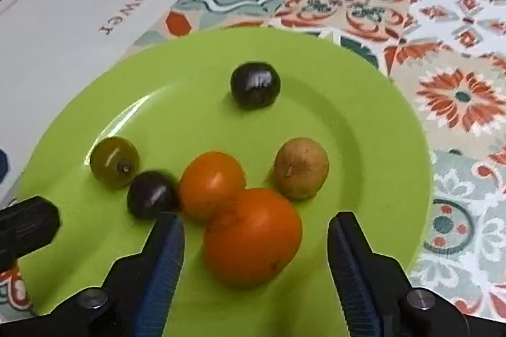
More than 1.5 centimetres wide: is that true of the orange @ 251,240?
Yes.
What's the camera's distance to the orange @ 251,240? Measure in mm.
146
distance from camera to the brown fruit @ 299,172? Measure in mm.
180
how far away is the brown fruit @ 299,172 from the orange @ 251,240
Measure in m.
0.045
